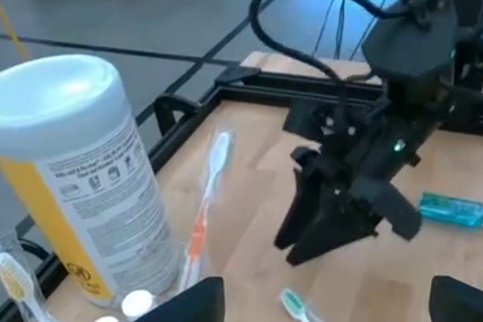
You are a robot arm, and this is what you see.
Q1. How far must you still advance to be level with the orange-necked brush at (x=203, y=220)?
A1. The axial distance from the jaws to the orange-necked brush at (x=203, y=220) is 8.9 inches.

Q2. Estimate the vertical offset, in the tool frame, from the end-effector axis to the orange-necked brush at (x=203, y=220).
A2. The TCP, moving up or down in gripper coordinates to center on the orange-necked brush at (x=203, y=220), needs to go 2.5 inches down.

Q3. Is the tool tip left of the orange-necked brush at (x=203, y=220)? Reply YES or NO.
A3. NO

